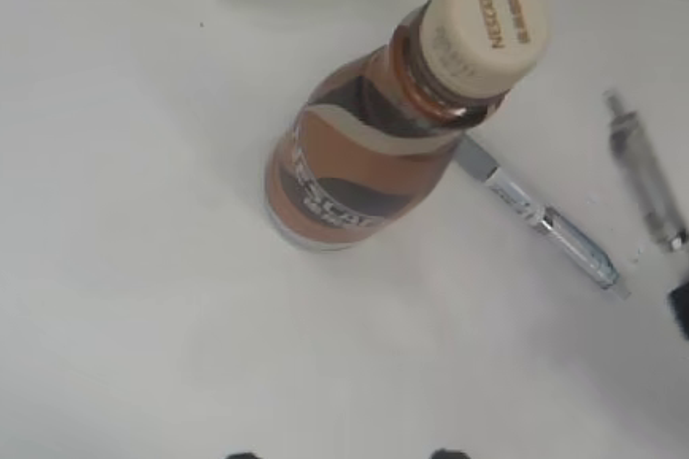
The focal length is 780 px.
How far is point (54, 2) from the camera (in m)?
0.335
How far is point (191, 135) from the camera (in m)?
0.344
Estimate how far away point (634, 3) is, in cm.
43.7
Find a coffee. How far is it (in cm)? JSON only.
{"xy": [383, 140], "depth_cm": 25.0}
